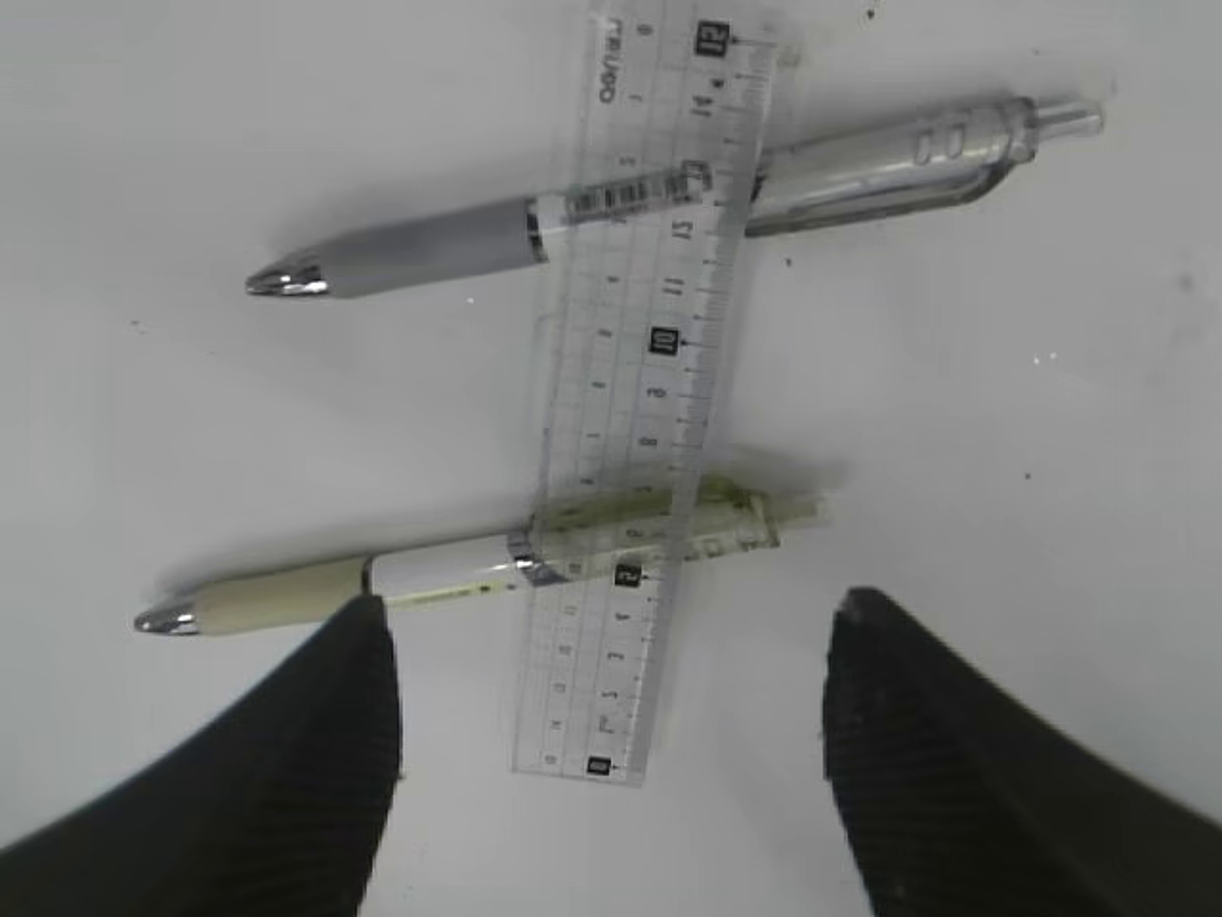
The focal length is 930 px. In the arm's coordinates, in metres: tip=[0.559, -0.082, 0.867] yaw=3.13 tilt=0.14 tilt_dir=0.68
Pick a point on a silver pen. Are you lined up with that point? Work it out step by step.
Silver pen: at (944, 161)
Spot straight below the gripper: (634, 393)
Error right in the image: about 0.049 m
Error up in the image: about 0.044 m
Image right, in the arm's axes = (cos(yaw), sin(yaw)) = (cos(3.13), sin(3.13)) = (-1.000, 0.012)
Image up, in the arm's axes = (-sin(yaw), cos(yaw)) = (-0.012, -1.000)
Move = error right * image right + error up * image up = 0.049 * (-1.000, 0.012) + 0.044 * (-0.012, -1.000) = (-0.050, -0.043) m
Goal = tip + move = (0.559, -0.082) + (-0.050, -0.043) = (0.509, -0.125) m
Distance to move = sqrt((-0.050)^2 + (-0.043)^2) = 0.066 m
Lined up (within 0.02 m)? 0.066 >= 0.02, so no
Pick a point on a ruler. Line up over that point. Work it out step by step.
Ruler: at (680, 67)
Spot straight below the gripper: (634, 393)
Error right in the image: about 0.005 m
Error up in the image: about 0.056 m
Image right, in the arm's axes = (cos(yaw), sin(yaw)) = (cos(3.13), sin(3.13)) = (-1.000, 0.012)
Image up, in the arm's axes = (-sin(yaw), cos(yaw)) = (-0.012, -1.000)
Move = error right * image right + error up * image up = 0.005 * (-1.000, 0.012) + 0.056 * (-0.012, -1.000) = (-0.006, -0.056) m
Goal = tip + move = (0.559, -0.082) + (-0.006, -0.056) = (0.553, -0.138) m
Distance to move = sqrt((-0.006)^2 + (-0.056)^2) = 0.056 m
Lined up before the move (within 0.02 m)? 0.056 >= 0.02, so no
